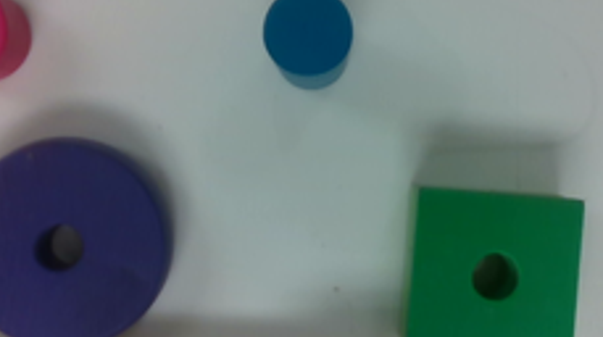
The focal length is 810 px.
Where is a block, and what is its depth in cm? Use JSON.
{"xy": [491, 293], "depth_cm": 30.3}
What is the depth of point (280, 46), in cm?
25.8
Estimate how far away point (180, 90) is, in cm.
31.6
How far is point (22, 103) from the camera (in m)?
0.314
